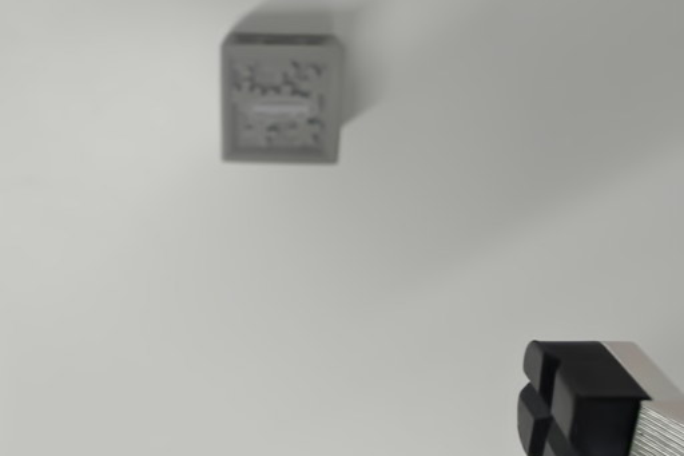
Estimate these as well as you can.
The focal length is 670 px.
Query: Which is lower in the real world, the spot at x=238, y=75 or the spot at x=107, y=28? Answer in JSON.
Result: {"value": "spot at x=107, y=28"}
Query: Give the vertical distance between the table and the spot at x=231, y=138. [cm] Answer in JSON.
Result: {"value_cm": 5.2}
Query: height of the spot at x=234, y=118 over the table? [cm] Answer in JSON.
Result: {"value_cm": 5.2}
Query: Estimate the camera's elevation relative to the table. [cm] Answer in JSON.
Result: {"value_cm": 35.3}
